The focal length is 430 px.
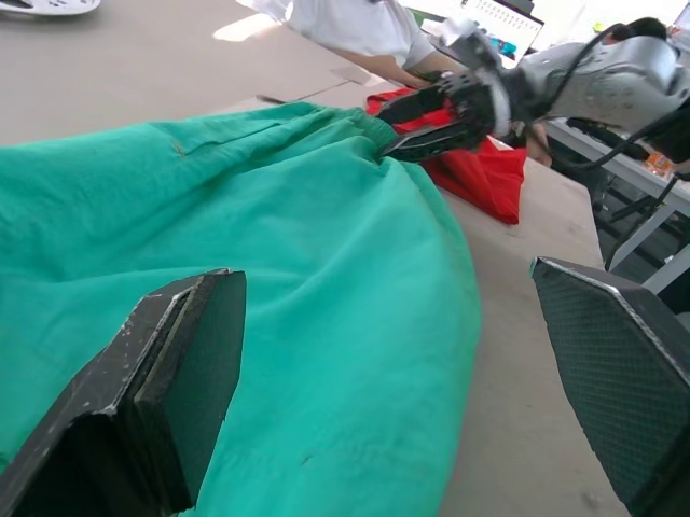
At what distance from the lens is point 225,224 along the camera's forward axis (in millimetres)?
248

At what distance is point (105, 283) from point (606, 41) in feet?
1.388

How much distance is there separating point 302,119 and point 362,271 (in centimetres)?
17.3

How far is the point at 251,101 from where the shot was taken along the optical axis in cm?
46.1

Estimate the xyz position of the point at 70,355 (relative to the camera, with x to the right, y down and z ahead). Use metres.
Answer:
(-0.106, 0.040, 0.164)

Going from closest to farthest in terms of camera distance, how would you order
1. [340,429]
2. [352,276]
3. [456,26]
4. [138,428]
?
1. [138,428]
2. [340,429]
3. [352,276]
4. [456,26]

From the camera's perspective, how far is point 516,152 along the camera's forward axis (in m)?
0.580

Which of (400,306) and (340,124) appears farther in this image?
(340,124)

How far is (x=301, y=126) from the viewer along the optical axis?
336mm

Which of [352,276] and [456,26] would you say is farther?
[456,26]

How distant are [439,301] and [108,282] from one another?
0.150 m

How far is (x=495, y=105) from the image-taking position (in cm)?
34.9

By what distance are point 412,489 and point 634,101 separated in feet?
1.168

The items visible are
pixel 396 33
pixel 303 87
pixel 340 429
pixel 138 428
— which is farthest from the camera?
pixel 396 33

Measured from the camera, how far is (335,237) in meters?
0.269

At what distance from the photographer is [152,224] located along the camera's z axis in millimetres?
228

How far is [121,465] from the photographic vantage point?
5.8 centimetres

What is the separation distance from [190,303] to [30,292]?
143 mm

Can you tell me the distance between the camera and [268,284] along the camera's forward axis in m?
0.224

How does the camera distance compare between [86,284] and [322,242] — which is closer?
[86,284]

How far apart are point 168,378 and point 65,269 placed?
16.3 cm

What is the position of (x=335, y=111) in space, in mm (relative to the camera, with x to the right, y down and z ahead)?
(-6, -124, 374)

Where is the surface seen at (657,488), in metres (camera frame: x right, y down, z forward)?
(0.047, 0.035, 0.062)
